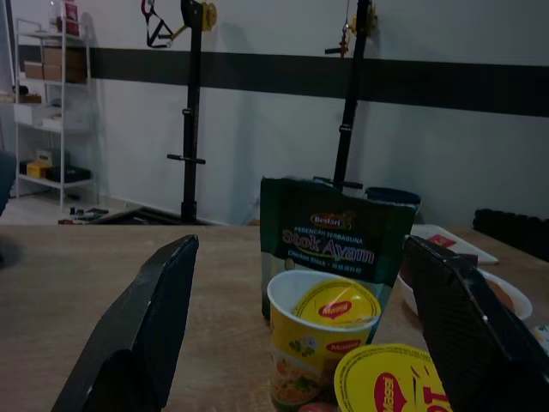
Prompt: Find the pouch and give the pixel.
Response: column 336, row 245

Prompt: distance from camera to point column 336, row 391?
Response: It's about 20.4 cm away.

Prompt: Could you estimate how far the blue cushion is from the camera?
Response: This image doesn't seem to have a blue cushion in it.

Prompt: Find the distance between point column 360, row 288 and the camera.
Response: Roughly 31.5 cm from the viewpoint.

